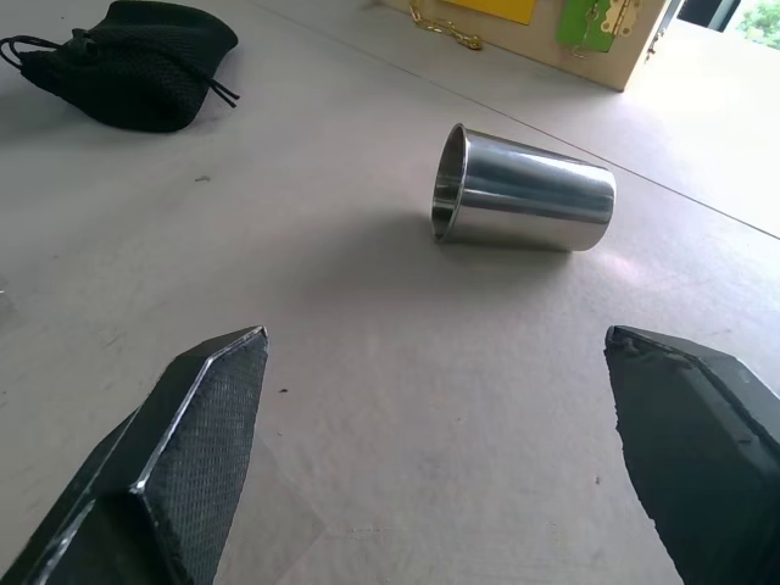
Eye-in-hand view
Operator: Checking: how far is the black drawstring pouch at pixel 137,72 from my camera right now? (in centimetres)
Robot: 27.5 centimetres
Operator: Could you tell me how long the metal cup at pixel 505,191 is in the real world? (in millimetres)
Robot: 93 millimetres
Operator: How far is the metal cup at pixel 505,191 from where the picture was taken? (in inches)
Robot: 9.0 inches
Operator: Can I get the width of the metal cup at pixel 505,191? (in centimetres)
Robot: 5.0 centimetres
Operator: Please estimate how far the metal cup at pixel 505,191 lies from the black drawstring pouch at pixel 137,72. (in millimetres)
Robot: 223 millimetres
